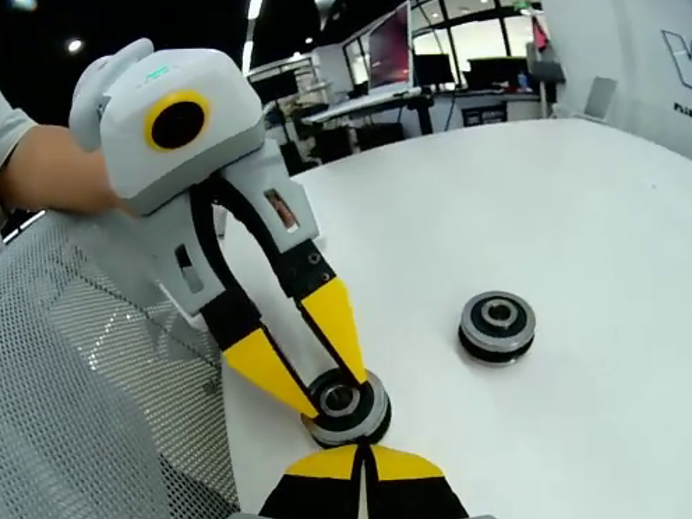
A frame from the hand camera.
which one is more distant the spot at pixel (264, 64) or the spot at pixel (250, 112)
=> the spot at pixel (264, 64)
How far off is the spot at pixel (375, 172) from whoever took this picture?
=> 46.1 cm
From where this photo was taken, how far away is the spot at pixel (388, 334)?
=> 17.4 cm
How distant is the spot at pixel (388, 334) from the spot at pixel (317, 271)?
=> 7.1 cm
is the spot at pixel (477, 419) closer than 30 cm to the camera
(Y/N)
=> Y
